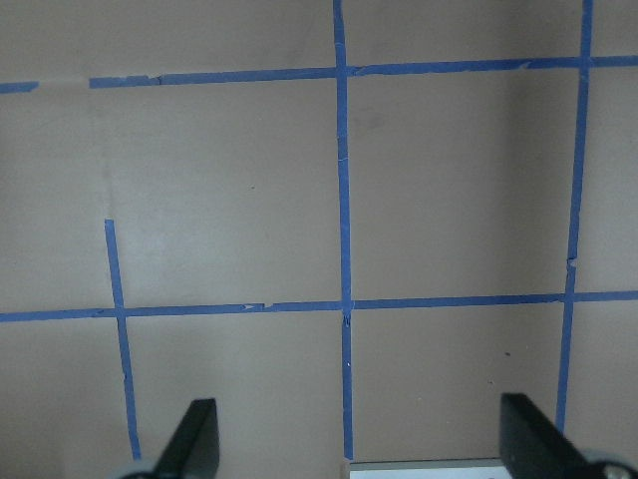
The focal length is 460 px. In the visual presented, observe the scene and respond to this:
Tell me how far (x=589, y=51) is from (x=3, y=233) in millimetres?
624

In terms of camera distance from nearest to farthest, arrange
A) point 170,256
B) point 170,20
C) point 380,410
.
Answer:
point 170,20, point 170,256, point 380,410

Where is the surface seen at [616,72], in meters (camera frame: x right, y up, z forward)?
(0.290, 0.164, 0.452)

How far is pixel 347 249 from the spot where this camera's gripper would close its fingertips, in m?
0.33

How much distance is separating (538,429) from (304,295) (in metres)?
0.39

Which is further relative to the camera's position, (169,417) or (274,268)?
(169,417)

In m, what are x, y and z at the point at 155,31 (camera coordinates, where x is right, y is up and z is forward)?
(-0.161, 0.202, 0.449)

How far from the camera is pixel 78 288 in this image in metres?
0.50

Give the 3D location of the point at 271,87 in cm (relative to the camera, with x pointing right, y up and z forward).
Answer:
(-4.9, 15.0, 45.8)

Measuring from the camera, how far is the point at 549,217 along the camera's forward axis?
48.0cm

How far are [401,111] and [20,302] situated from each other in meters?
0.45

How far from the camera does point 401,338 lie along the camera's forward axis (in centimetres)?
50.7

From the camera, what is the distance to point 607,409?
0.52 m

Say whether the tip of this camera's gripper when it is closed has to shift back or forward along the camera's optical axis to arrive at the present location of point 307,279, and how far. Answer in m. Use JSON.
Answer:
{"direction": "forward", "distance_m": 0.335}

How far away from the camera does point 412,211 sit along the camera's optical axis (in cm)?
48.0

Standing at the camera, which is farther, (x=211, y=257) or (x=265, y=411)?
(x=265, y=411)

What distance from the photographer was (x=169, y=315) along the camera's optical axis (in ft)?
1.66

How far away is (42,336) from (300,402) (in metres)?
0.29

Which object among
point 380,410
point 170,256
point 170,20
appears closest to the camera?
point 170,20

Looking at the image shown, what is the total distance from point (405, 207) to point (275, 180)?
136mm

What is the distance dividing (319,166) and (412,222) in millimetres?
112

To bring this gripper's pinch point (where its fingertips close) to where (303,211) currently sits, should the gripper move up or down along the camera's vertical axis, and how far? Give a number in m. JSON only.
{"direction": "up", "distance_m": 0.087}

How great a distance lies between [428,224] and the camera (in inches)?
19.00

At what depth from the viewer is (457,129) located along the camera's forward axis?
1.522 feet

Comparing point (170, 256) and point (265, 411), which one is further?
point (265, 411)

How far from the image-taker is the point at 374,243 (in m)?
0.49

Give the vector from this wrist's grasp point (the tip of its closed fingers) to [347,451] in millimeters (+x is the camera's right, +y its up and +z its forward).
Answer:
(19, -187, 374)
